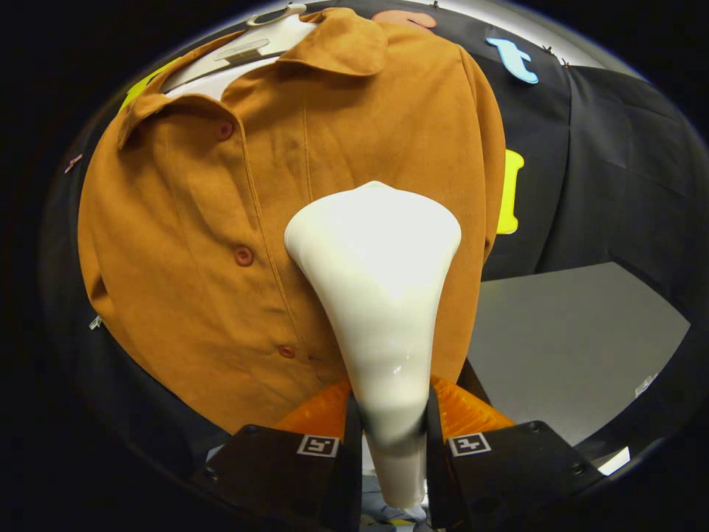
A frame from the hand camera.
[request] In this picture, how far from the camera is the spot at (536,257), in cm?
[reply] ~79.4 cm
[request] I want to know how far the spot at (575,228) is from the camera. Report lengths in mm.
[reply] ~641 mm
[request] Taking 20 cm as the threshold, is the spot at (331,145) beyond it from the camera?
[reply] no
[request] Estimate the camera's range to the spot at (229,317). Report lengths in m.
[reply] ~0.171 m
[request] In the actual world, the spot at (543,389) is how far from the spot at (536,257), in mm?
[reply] ~879 mm
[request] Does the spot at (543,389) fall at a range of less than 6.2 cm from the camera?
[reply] no
